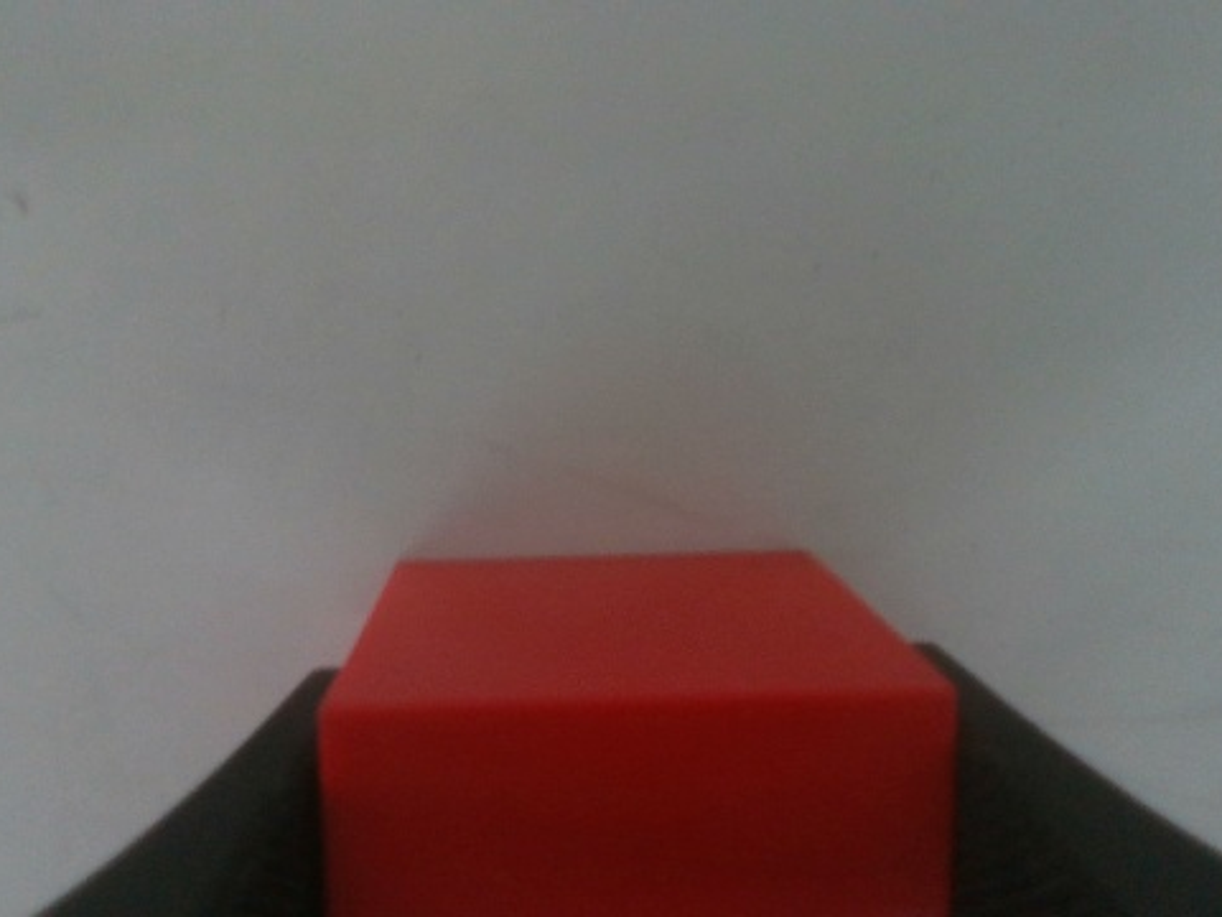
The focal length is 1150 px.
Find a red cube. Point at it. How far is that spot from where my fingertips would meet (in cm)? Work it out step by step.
Where the fingertips would meet: pixel (646, 741), depth ≈ 11.9 cm
Red cube: pixel (640, 734), depth ≈ 9.4 cm
Ahead = object depth - fingertip depth = 9.4 - 11.9 = -2.5 cm
Right of the fingertips ≈ -0.1 cm
Down from the fingertips ≈ -0.7 cm
Distance = √(ahead² + right² + down²) = √((-2.5)² + (-0.1)² + (-0.7)²) = 2.6 cm
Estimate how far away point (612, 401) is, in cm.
13.7
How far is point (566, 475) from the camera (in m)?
0.138
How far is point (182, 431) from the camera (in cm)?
13.4
